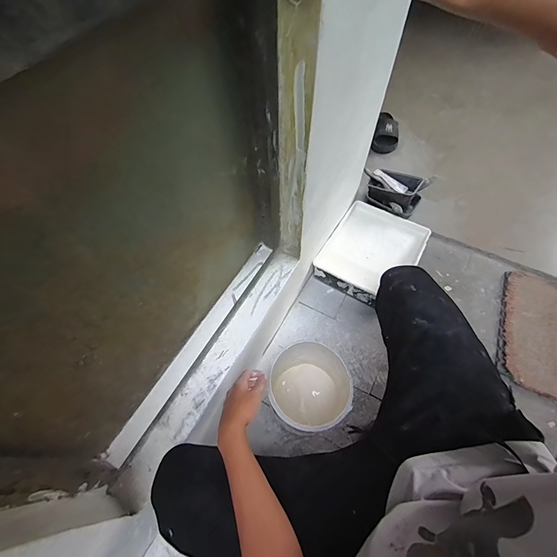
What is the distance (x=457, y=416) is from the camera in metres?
0.482

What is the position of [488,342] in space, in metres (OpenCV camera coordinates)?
(0.626, 0.190, 0.921)

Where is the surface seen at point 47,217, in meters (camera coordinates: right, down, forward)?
(-0.204, -0.054, 0.273)

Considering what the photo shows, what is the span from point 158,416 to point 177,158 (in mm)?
473

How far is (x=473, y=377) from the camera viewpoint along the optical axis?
511mm

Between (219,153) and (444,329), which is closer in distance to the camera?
(219,153)

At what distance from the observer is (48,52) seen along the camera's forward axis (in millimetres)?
197

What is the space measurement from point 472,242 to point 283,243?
0.744m

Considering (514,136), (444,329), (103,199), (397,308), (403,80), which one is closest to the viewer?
(103,199)

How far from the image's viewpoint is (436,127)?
1.425 m

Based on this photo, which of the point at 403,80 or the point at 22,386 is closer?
the point at 22,386

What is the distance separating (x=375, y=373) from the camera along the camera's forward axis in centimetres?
86.8

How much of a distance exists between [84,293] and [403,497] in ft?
1.612

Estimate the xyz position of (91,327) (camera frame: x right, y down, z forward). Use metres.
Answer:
(-0.229, 0.060, 0.378)

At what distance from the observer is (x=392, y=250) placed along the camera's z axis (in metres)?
1.052

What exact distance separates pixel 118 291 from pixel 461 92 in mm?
1940

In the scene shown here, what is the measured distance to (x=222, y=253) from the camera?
2.024 ft

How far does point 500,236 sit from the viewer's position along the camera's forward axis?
1140mm

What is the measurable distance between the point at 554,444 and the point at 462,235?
65.7 centimetres

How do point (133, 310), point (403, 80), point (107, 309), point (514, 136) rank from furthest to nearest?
point (514, 136) > point (403, 80) > point (133, 310) > point (107, 309)

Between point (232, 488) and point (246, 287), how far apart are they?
39.1 cm

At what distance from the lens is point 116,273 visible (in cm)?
37.9

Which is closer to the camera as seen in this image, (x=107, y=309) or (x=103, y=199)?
(x=103, y=199)
